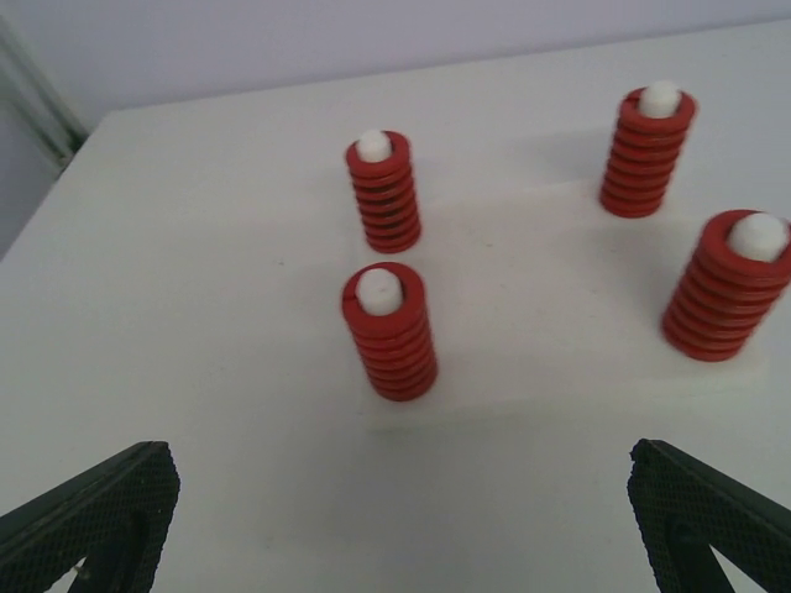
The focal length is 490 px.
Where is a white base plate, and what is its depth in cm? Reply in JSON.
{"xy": [550, 289], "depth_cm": 21.7}
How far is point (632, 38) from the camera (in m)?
0.357
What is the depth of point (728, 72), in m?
0.310
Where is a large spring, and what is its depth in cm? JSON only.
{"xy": [726, 290], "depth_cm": 15.6}
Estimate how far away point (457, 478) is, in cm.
18.6
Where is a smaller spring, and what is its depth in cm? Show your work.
Pixel: (647, 142)
Edges: (613, 140), (675, 163)
Size in the image = sqrt((675 - 613)**2 + (163 - 140)**2) = 66 px
True size ~ 2.8 cm
Distance = focal length * true size / size in the image = 490 * 2.8 / 66 = 20.8 cm
